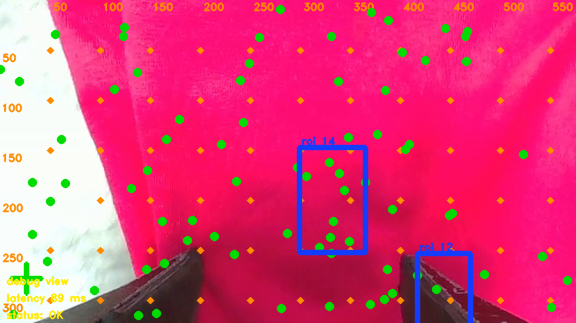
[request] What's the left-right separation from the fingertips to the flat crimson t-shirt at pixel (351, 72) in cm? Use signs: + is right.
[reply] 1.7
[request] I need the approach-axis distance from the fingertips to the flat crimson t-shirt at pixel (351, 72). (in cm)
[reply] 4.6
